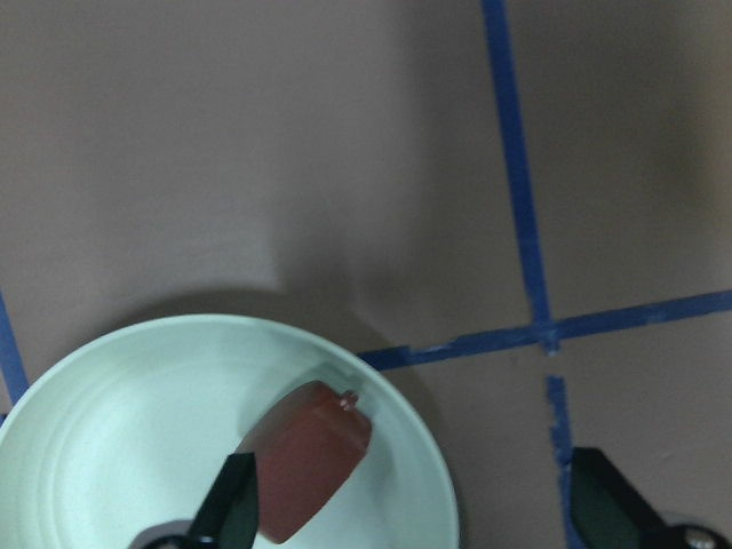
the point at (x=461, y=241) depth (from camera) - 23.7 centimetres
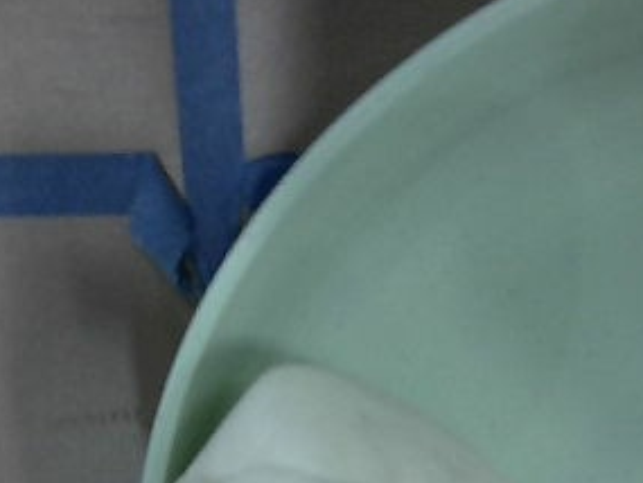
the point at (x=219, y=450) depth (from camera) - 14.0 centimetres
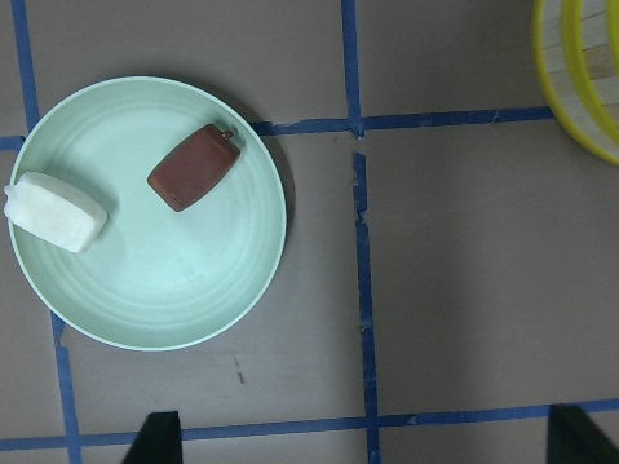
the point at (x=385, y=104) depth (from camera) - 44.7 centimetres
